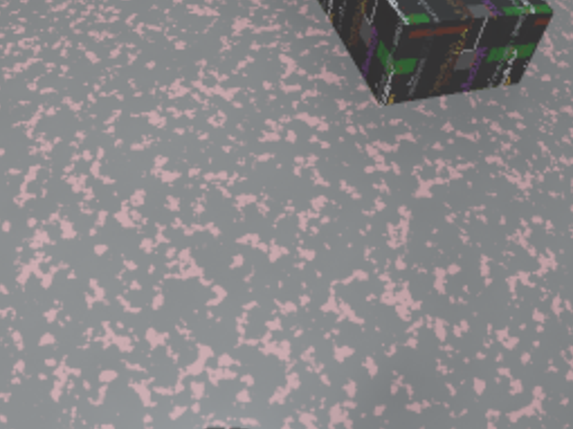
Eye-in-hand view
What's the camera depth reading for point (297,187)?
About 9.9 inches from the camera.

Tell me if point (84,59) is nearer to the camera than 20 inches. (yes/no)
Yes.

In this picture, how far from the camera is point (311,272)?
Looks like 9.0 inches.

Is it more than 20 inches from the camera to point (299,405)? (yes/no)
No.

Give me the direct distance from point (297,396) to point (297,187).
Looks like 3.6 inches.

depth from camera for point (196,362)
I'd say 8.0 inches.

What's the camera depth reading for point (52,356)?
Around 7.7 inches.

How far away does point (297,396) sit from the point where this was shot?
It's about 7.9 inches away.

